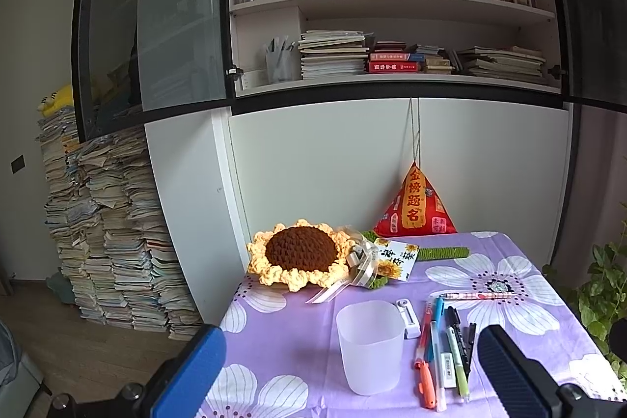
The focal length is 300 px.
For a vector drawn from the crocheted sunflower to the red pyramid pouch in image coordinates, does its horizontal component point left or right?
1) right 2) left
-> 1
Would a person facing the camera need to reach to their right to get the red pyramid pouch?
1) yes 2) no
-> 2
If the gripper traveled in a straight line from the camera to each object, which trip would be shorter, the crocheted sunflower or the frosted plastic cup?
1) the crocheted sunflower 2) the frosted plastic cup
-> 2
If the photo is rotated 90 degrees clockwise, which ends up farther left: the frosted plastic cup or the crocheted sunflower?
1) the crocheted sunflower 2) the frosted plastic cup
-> 2
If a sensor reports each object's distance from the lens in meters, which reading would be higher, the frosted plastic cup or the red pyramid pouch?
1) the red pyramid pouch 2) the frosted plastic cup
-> 1
